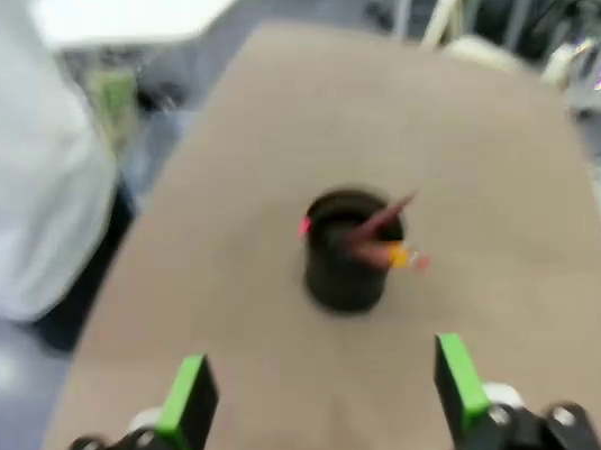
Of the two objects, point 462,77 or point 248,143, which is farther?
point 462,77

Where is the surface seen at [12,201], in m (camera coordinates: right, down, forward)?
(-0.348, -0.031, 0.407)

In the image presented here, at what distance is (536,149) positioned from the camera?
53.8 cm

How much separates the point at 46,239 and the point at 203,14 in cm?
57.9

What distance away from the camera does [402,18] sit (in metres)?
2.047

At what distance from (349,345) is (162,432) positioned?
0.943 ft

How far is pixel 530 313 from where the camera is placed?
15.28 inches

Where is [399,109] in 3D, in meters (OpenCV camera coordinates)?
(0.146, -0.173, 0.578)

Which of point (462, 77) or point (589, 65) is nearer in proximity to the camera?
point (462, 77)

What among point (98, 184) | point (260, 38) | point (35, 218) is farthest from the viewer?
point (260, 38)

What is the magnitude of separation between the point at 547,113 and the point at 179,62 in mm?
2301

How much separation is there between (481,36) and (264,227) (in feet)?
7.792

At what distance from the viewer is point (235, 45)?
2.463 meters

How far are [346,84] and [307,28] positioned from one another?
7.97 inches

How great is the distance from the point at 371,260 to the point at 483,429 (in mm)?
222

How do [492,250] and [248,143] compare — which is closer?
[492,250]

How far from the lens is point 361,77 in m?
0.625

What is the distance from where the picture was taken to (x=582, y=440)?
0.252 feet

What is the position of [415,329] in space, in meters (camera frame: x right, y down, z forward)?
(0.113, 0.103, 0.383)

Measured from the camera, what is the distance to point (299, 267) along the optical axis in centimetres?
42.4

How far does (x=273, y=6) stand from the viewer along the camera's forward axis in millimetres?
2816

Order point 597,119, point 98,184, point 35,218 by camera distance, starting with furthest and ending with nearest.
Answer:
point 597,119 → point 98,184 → point 35,218

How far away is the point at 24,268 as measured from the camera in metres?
0.463
